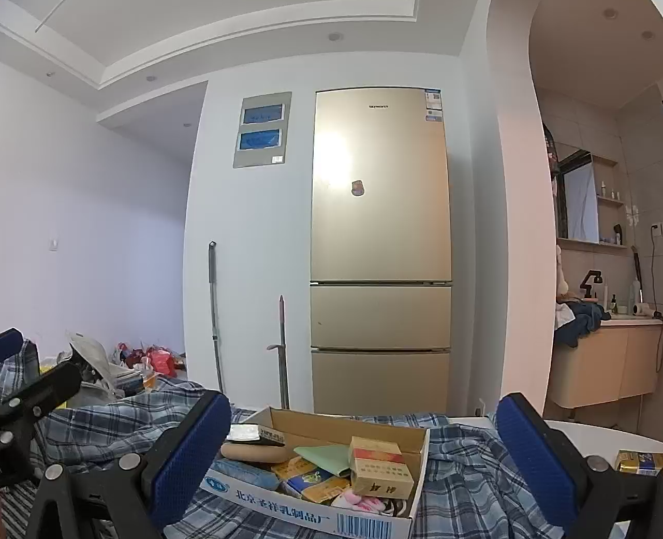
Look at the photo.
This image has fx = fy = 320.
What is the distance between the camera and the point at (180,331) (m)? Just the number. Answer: 3.41
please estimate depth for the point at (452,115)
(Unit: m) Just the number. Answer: 1.62
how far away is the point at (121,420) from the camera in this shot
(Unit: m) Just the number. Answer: 0.34
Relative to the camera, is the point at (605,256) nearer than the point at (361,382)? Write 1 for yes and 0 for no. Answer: 0
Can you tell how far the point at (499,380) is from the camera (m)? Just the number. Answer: 1.13
